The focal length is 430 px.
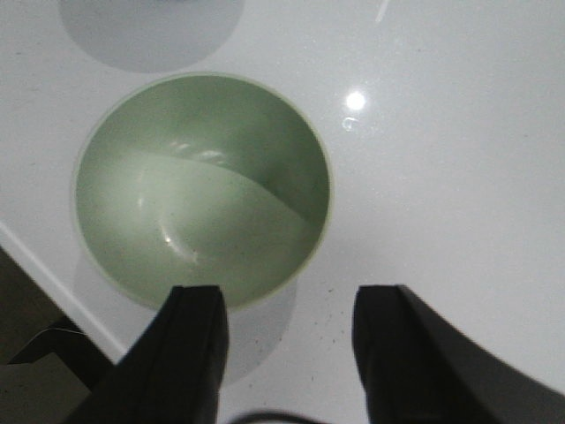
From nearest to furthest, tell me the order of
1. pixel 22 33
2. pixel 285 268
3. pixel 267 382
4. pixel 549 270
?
pixel 285 268 < pixel 267 382 < pixel 549 270 < pixel 22 33

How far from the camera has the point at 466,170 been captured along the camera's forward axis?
0.30 meters

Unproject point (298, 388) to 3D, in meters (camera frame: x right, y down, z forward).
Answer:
(0.011, 0.109, 0.256)

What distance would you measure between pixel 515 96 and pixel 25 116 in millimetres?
345

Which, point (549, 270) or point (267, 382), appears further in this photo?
point (549, 270)

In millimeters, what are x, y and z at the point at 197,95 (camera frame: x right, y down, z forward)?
(-46, -59, 245)

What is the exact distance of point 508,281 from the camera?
0.28 metres

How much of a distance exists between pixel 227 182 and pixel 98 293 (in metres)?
0.10

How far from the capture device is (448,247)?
0.932 feet

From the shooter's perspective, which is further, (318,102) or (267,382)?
(318,102)

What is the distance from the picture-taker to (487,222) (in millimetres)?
290

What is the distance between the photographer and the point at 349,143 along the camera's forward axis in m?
0.30

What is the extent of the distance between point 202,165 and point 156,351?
0.19 metres

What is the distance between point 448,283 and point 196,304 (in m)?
0.22

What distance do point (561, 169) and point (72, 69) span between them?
1.141 feet

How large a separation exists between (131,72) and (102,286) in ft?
0.49

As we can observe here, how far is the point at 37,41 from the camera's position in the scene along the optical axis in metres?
0.31

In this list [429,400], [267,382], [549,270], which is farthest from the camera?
[549,270]

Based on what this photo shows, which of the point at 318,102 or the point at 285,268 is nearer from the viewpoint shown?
the point at 285,268

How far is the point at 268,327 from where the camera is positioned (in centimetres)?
26.5

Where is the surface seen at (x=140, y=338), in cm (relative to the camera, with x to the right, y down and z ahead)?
(-2.8, 2.8, 9.0)

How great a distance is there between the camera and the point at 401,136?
1.003ft

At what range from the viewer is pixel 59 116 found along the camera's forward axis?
298 millimetres
